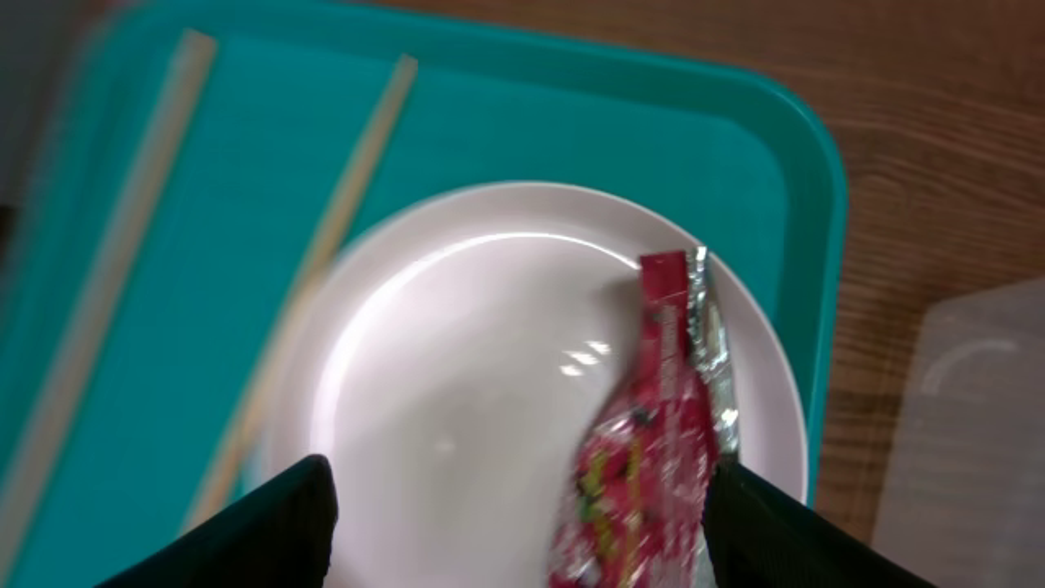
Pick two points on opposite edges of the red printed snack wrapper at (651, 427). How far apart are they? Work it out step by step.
True size ~ 3.9 cm
Opposite edges: (600, 416), (715, 441)
Size in pixels = sqrt((715 - 600)**2 + (441 - 416)**2) = 118 px
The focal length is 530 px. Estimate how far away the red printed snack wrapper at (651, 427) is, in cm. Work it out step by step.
Distance from the camera = focal length * true size / size in pixels = 530 * 3.9 / 118 = 17.5 cm
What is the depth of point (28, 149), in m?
0.220
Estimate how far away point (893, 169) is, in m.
0.220
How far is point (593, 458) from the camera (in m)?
0.186
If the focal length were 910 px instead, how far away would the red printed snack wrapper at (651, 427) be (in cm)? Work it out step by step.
Distance from the camera = focal length * true size / size in pixels = 910 * 3.9 / 118 = 30.1 cm
